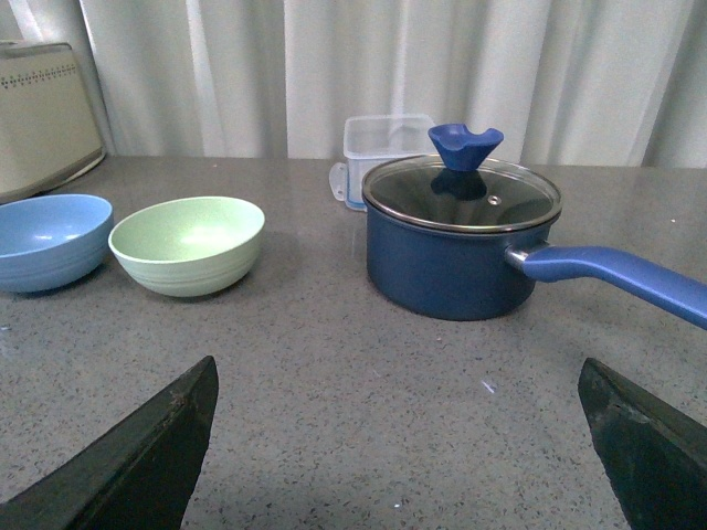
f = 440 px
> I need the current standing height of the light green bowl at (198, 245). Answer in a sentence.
Its top is 52 mm up.
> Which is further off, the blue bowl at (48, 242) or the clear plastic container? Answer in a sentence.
The clear plastic container is the farther one.
